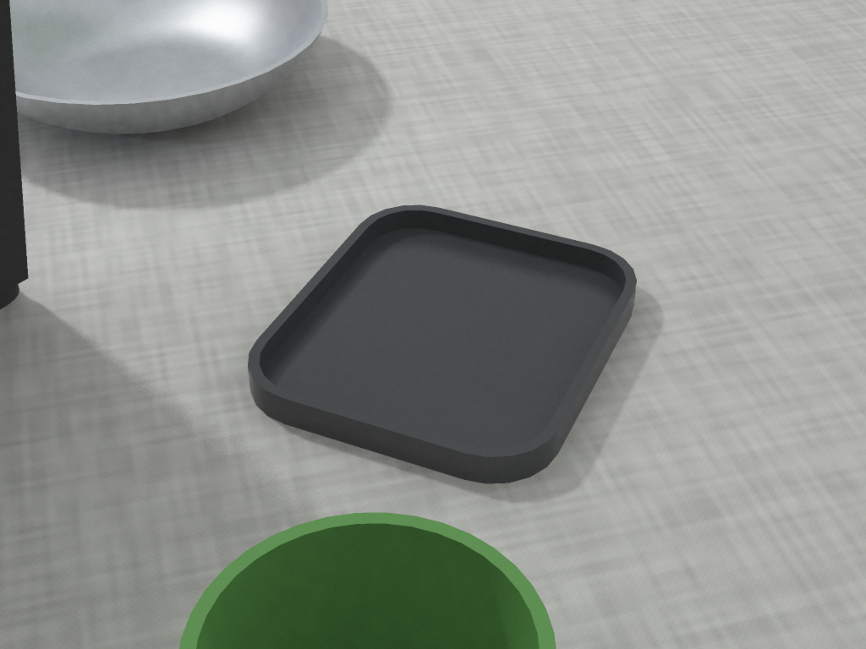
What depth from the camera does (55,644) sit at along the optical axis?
35.6 cm

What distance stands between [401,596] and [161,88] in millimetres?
395

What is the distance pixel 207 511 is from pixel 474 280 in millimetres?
143

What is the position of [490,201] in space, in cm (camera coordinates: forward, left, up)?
(53.5, -2.3, 5.0)

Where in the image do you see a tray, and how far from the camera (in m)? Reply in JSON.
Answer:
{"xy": [446, 342], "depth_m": 0.456}

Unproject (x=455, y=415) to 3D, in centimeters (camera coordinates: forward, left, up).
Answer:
(42.6, -0.7, -3.0)

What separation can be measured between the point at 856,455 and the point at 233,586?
0.792ft

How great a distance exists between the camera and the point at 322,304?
0.474 meters

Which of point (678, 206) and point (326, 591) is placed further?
point (678, 206)

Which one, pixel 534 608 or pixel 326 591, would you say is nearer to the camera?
pixel 534 608

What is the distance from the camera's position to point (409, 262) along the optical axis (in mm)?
495

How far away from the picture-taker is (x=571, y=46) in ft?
2.132

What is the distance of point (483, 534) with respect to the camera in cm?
38.8

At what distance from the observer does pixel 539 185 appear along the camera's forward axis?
21.46 inches

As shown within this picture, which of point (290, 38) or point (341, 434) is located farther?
point (290, 38)

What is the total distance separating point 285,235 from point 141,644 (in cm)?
20.2

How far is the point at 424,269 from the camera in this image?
492 millimetres

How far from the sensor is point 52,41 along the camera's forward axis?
24.79 inches
